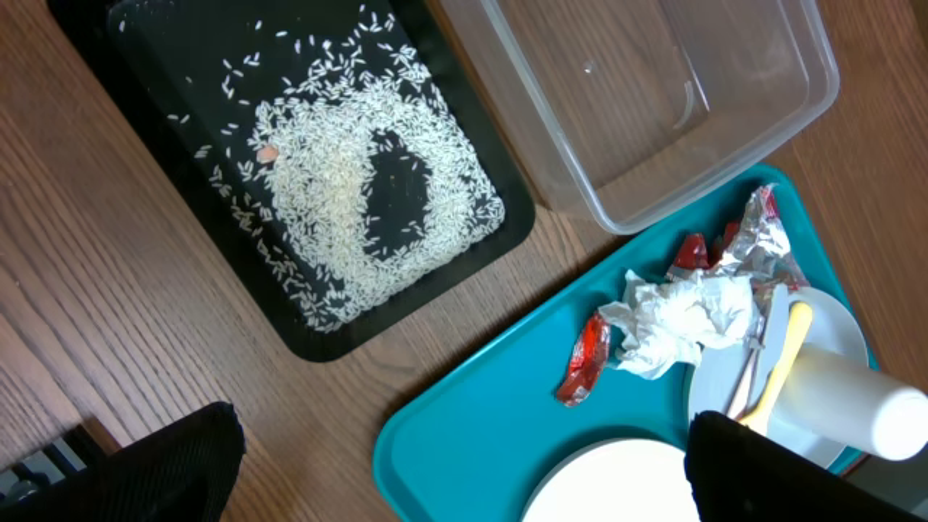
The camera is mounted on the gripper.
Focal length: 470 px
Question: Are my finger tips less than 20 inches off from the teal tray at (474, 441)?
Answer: Yes.

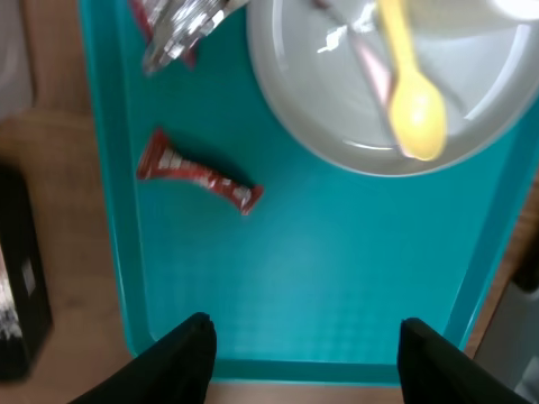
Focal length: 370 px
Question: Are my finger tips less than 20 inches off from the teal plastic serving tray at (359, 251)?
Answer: Yes.

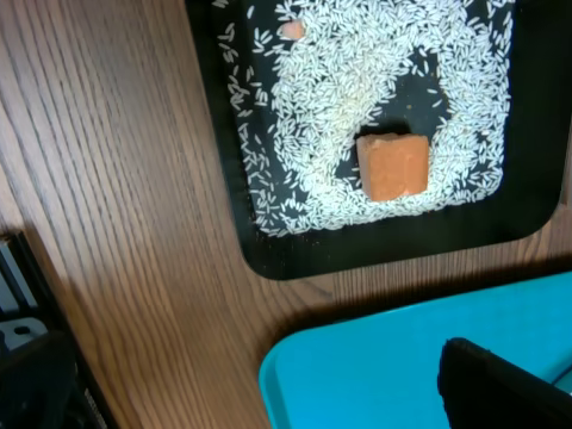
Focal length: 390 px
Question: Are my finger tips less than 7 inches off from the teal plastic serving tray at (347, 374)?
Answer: No.

